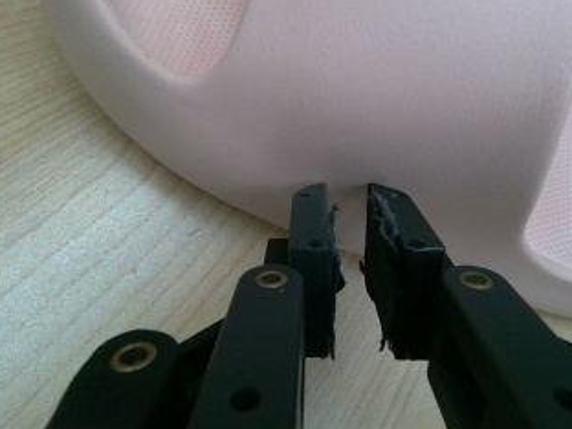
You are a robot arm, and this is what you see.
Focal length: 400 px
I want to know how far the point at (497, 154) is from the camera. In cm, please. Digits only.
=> 8.4
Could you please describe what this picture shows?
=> A two-fingered gripper is reaching toward a smooth, pale pink object with curved edges and textured areas.
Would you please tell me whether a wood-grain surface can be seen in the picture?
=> Yes, it can.
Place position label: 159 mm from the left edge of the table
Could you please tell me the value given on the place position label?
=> 159 mm
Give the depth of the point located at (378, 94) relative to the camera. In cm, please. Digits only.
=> 8.1
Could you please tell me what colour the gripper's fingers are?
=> The gripper's fingers are black.
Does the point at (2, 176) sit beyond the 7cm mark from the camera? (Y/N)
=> Y.
